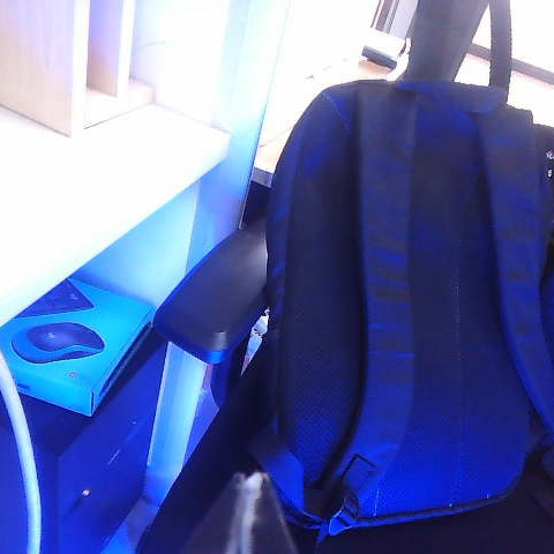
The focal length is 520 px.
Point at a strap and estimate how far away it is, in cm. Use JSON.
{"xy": [518, 195], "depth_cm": 55.1}
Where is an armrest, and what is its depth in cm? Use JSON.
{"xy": [210, 312], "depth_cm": 45.7}
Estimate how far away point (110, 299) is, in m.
0.689
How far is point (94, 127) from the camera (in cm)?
46.3
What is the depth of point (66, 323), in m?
0.633
